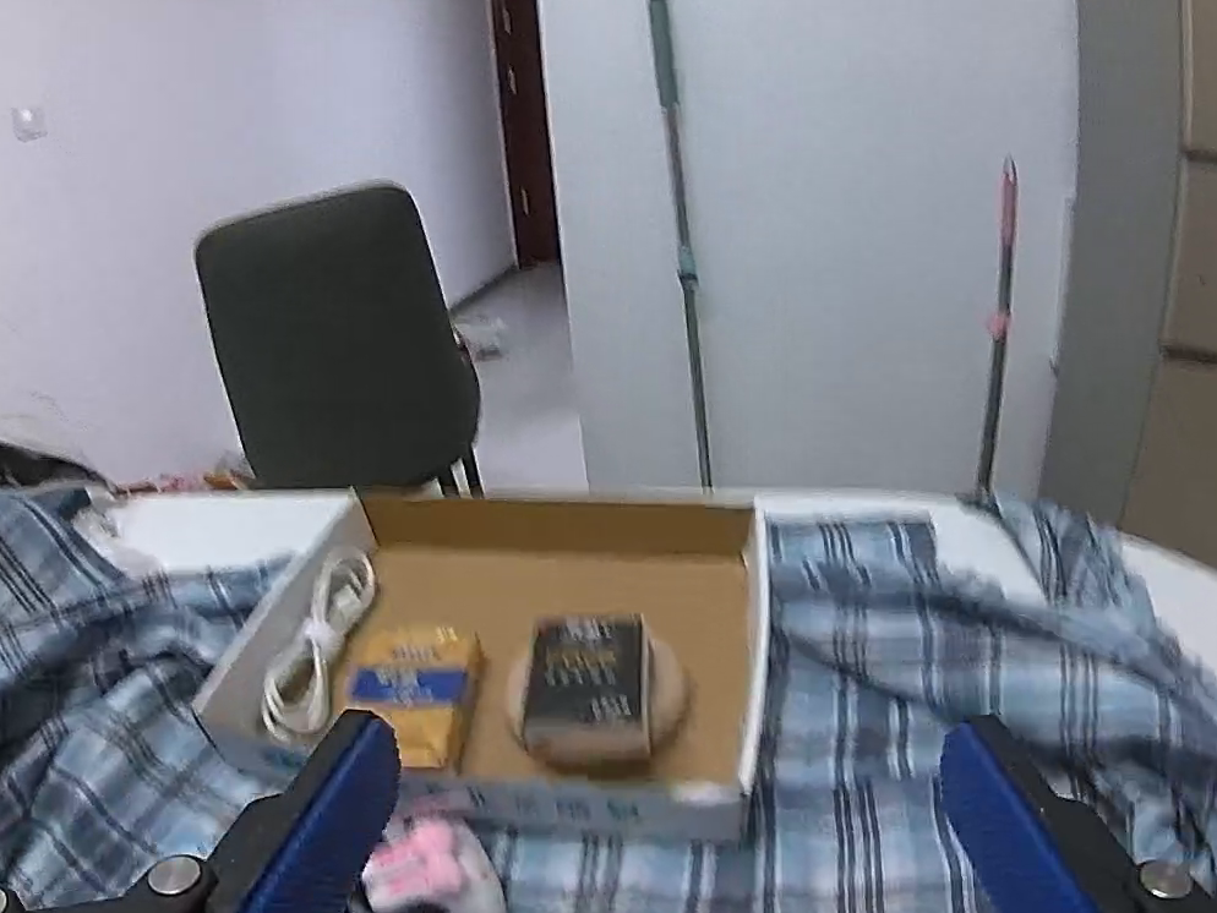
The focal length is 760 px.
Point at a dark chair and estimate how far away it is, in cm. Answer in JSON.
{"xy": [337, 334], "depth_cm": 104.0}
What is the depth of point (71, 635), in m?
0.306
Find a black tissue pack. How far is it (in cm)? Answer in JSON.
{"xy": [590, 683], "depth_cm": 29.4}
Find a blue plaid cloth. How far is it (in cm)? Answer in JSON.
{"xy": [888, 677], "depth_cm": 32.6}
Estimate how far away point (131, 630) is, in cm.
33.5
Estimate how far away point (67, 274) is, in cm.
138.5
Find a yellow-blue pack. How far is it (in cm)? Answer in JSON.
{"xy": [416, 689], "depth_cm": 32.2}
